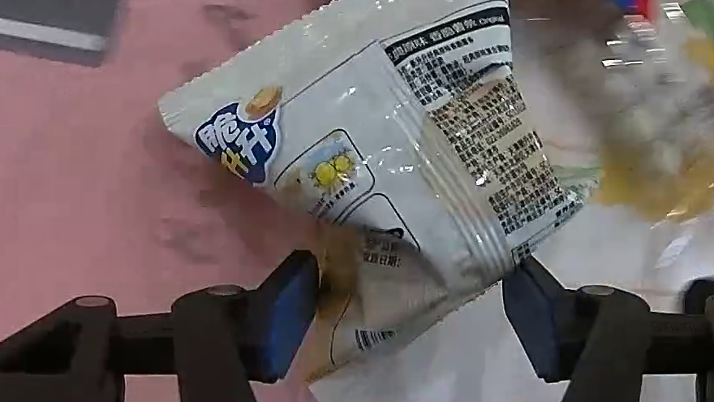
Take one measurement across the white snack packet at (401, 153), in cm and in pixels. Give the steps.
True size: about 7.3 cm
Endpoints: (318, 9), (481, 293)
Size in the image = sqrt((481 - 318)^2 + (293 - 9)^2) = 327 px
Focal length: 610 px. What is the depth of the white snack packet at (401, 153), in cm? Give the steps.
Distance from the camera = focal length * true size / size in the image = 610 * 7.3 / 327 = 13.6 cm
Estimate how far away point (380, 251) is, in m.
0.133
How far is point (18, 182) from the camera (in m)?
0.154
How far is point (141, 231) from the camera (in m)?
0.164
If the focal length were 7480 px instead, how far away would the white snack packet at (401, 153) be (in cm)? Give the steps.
Distance from the camera = focal length * true size / size in the image = 7480 * 7.3 / 327 = 167.0 cm
